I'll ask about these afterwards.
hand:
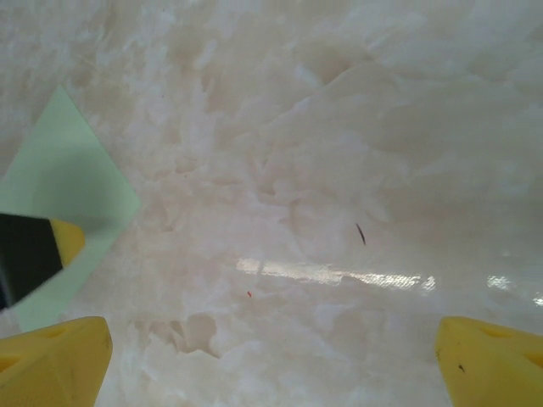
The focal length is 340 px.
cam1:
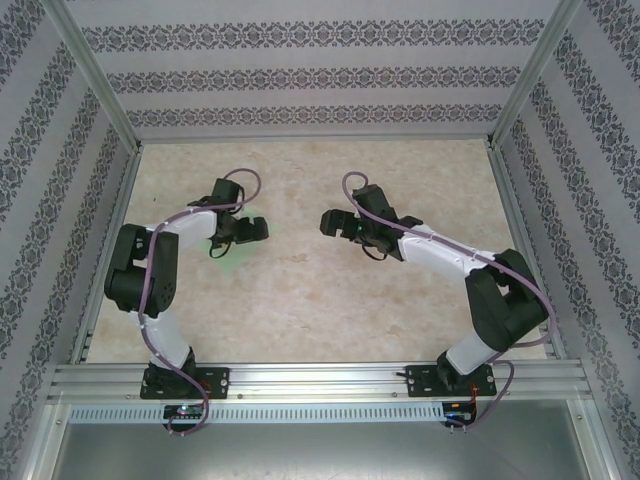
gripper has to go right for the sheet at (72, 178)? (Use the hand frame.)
no
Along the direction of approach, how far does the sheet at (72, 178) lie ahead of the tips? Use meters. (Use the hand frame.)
0.216 metres
